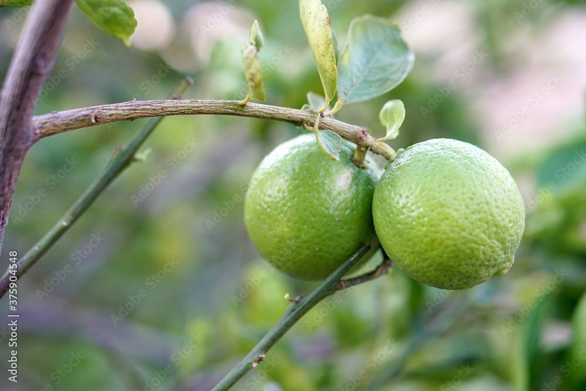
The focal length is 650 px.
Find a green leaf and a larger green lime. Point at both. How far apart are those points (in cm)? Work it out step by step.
Green leaf: pixel (371, 60), depth ≈ 28.2 cm
Larger green lime: pixel (449, 214), depth ≈ 22.3 cm
Difference across the image ≈ 6.7 cm
Depth difference = 28.2 - 22.3 = 5.9 cm
Distance = √(difference across the image² + depth difference²) = √(6.7² + 5.9²) = 8.9 cm
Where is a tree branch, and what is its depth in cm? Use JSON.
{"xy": [200, 108], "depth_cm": 21.0}
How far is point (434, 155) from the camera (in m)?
0.234
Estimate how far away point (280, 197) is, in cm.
25.5
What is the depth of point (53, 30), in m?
0.178
